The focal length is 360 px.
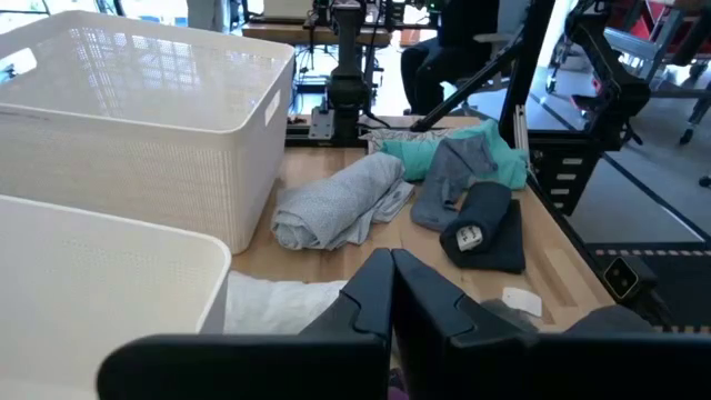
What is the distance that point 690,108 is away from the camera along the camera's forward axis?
3.252m

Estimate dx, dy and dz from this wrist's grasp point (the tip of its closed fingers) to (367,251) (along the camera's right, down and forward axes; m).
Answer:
(0.002, 0.052, 0.426)

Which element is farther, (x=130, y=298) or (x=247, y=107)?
(x=247, y=107)

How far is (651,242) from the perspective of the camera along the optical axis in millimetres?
1780

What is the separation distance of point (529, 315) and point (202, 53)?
647 millimetres

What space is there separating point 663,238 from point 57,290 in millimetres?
2349

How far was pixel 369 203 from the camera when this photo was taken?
56.3 centimetres

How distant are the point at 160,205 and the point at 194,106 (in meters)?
0.289

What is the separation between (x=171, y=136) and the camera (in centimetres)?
37.2

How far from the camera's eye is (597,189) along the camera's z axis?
2169 millimetres

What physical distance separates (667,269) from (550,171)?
4.231ft

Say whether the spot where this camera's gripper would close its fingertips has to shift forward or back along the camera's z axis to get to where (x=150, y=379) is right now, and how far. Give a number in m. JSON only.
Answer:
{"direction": "back", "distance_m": 0.074}

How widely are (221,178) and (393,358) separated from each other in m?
0.279

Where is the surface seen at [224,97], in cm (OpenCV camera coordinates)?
(-24.3, -19.3, 65.1)

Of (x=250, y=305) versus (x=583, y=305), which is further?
(x=583, y=305)

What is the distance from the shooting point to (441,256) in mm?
534

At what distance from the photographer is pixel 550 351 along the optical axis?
35 millimetres

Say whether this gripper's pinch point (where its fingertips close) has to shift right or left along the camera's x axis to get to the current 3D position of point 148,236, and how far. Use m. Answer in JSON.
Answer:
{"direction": "left", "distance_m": 0.152}

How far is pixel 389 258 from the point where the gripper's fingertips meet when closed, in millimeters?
14

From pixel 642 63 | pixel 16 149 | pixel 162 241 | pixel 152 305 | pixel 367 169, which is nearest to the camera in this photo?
pixel 162 241

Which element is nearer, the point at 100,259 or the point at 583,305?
the point at 100,259

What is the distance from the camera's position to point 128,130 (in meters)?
0.368

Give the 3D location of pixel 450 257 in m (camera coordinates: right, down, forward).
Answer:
(0.130, 0.076, 0.513)

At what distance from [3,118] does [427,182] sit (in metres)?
0.564

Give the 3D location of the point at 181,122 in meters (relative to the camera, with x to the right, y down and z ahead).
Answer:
(-0.335, -0.152, 0.675)

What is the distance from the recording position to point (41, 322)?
29.6 centimetres

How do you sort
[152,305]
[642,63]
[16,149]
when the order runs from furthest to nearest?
[642,63]
[16,149]
[152,305]
